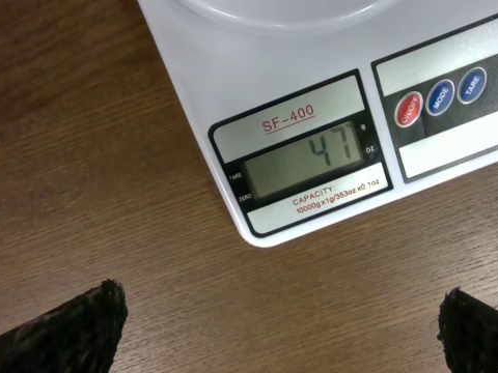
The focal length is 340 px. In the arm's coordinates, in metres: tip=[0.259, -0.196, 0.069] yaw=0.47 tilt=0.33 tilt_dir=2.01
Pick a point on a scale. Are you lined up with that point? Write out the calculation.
Scale: at (356, 98)
Spot straight below the gripper: (285, 241)
Gap right in the picture ~ 0.030 m
Gap up in the picture ~ 0.066 m
Picture right, in the arm's axes = (cos(yaw), sin(yaw)) = (cos(0.47), sin(0.47)) = (0.892, 0.453)
Picture up, in the arm's axes = (-sin(yaw), cos(yaw)) = (-0.453, 0.892)
Move = gap right * picture right + gap up * picture up = 0.030 * (0.892, 0.453) + 0.066 * (-0.453, 0.892) = (-0.003, 0.072) m
Target = tip + move = (0.259, -0.196) + (-0.003, 0.072) = (0.256, -0.124) m
Distance to move = sqrt((-0.003)**2 + 0.072**2) = 0.072 m
Lined up (within 0.02 m)? 0.072 >= 0.02, so no
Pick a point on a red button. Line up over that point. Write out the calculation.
Red button: at (409, 107)
Spot straight below the gripper: (285, 241)
Gap right in the picture ~ 0.053 m
Gap up in the picture ~ 0.063 m
Picture right, in the arm's axes = (cos(yaw), sin(yaw)) = (cos(0.47), sin(0.47)) = (0.892, 0.453)
Picture up, in the arm's axes = (-sin(yaw), cos(yaw)) = (-0.453, 0.892)
Move = gap right * picture right + gap up * picture up = 0.053 * (0.892, 0.453) + 0.063 * (-0.453, 0.892) = (0.019, 0.080) m
Target = tip + move = (0.259, -0.196) + (0.019, 0.080) = (0.278, -0.116) m
Distance to move = sqrt(0.019**2 + 0.080**2) = 0.082 m
Lined up to begin with (within 0.02 m)? 0.082 >= 0.02, so no
